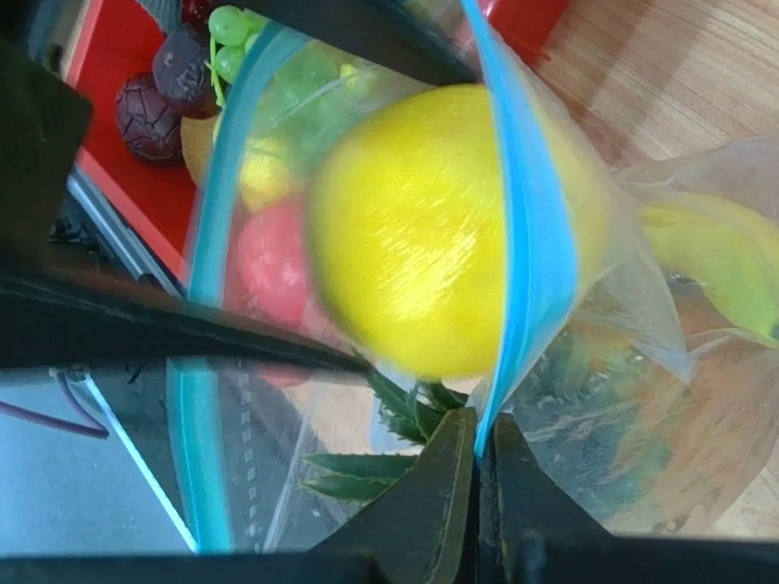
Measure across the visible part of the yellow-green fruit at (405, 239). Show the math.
True size: about 6.1 cm
Edges: (401, 100), (409, 372)
Apparent size = sqrt((409 - 401)^2 + (372 - 100)^2) = 272 px
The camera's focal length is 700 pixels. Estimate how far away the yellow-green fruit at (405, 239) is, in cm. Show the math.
Distance from the camera = focal length * true size / apparent size = 700 * 6.1 / 272 = 15.7 cm
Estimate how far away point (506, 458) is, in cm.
11.4
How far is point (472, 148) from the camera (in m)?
0.144
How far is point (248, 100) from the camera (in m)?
0.189
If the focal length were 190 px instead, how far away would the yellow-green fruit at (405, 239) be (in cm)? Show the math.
Distance from the camera = focal length * true size / apparent size = 190 * 6.1 / 272 = 4.3 cm
